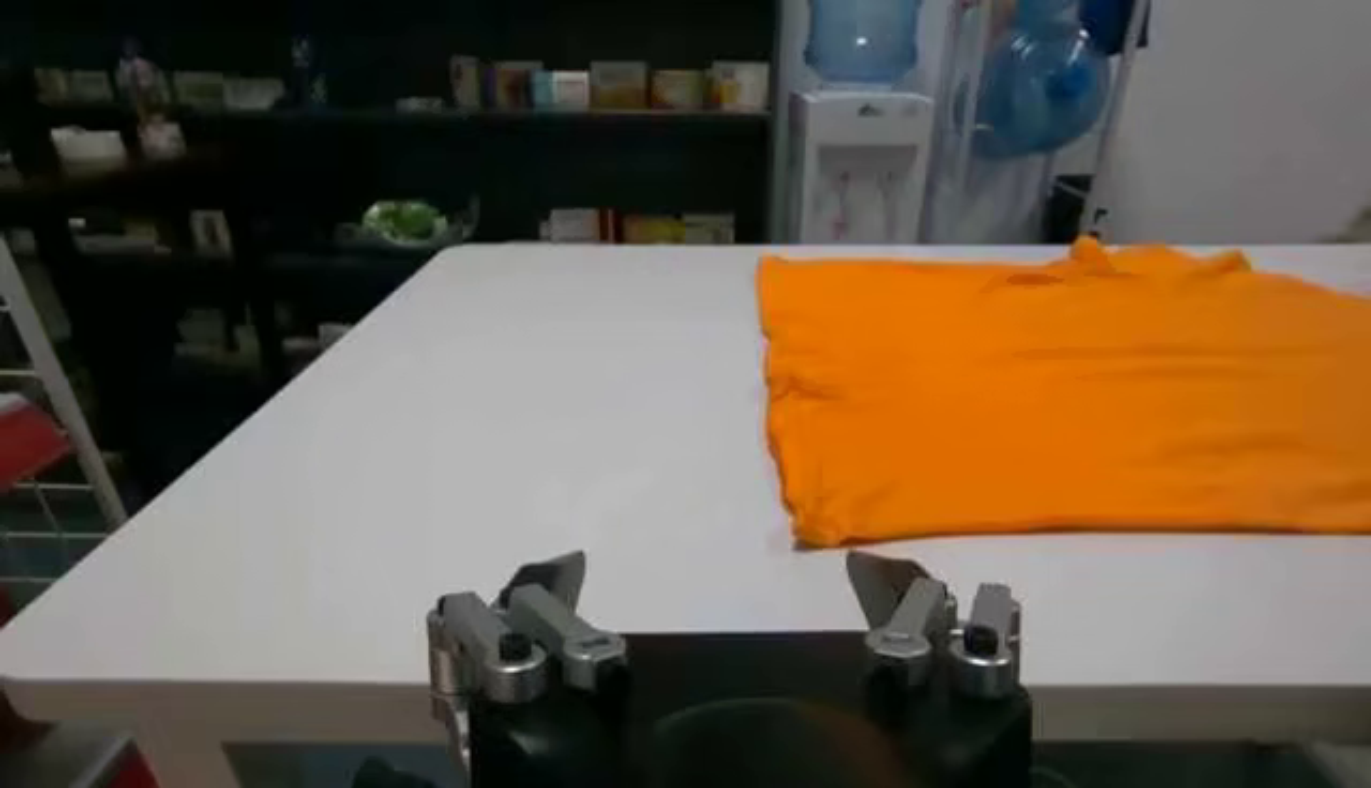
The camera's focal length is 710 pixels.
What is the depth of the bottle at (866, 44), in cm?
166.6
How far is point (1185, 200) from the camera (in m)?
2.030
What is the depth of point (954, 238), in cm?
209.4
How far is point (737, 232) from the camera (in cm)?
206.3
